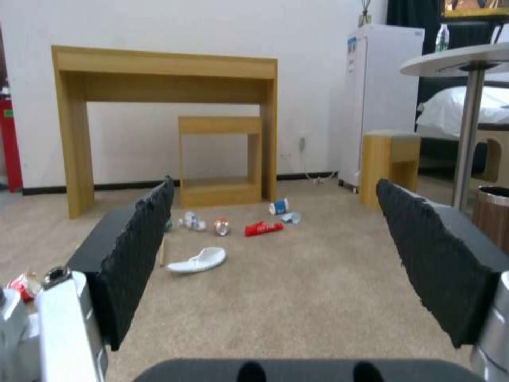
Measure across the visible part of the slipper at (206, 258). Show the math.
Actual size ≈ 21.8 cm
Edges: (177, 271), (224, 251)
Size in the image = √((224 - 177)² + (271 - 251)²) = 51 px
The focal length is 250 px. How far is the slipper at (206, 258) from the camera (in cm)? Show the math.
Distance from the camera = focal length · actual size / size in the image = 250 · 21.8 / 51 = 106.9 cm
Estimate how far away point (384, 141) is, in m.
1.706
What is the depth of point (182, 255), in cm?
117.2
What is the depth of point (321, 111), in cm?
255.5
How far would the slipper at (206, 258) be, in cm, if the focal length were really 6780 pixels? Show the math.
Distance from the camera = focal length · actual size / size in the image = 6780 · 21.8 / 51 = 2898.1 cm
